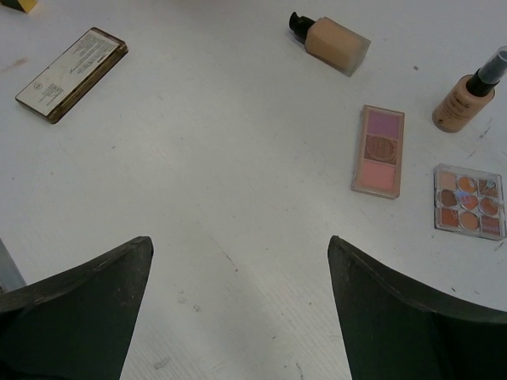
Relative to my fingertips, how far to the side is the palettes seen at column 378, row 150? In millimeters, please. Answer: 137 mm to the right.
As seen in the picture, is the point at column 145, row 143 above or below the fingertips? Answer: Above.
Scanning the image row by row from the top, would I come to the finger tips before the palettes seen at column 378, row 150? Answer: No.
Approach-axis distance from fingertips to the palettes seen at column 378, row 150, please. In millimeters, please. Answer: 188 mm.
